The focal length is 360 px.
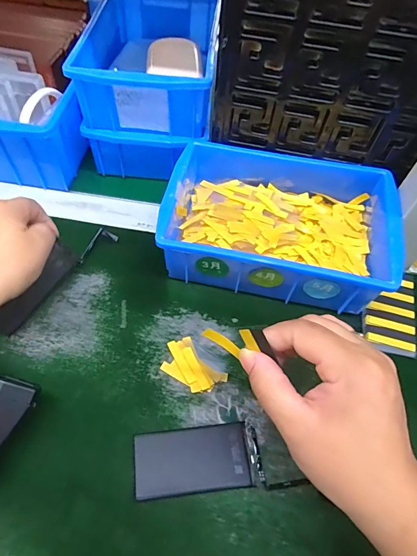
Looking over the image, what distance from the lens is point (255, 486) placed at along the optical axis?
25.1 centimetres

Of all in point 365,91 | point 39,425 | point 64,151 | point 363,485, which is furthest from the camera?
point 64,151

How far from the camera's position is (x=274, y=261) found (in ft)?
0.944

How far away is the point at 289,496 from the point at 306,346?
12.8 cm

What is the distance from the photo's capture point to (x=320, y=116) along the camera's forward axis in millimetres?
320

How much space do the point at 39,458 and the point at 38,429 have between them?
0.021 metres

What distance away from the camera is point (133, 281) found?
0.341 metres

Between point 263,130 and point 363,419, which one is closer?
point 363,419

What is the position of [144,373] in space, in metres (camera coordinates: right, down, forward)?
(-0.053, 0.079, 0.291)

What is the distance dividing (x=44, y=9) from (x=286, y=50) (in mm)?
394

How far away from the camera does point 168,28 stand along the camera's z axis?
0.453 m

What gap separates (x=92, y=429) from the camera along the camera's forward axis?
0.858ft

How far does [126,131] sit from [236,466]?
1.060ft

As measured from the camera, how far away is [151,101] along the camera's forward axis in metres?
0.339

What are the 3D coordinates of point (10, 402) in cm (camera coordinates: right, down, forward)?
(-13.0, 8.2, 22.8)

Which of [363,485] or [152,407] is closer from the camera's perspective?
[363,485]

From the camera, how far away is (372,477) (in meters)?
0.168

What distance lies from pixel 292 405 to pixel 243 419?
3.84 inches

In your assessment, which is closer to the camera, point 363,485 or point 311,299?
point 363,485

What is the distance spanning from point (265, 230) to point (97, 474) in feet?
0.796

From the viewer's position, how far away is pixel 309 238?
338 millimetres

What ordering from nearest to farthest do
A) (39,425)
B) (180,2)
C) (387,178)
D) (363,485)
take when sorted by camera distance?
1. (363,485)
2. (39,425)
3. (387,178)
4. (180,2)

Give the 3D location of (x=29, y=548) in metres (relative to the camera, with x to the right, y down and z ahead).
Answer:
(-0.115, 0.174, 0.221)
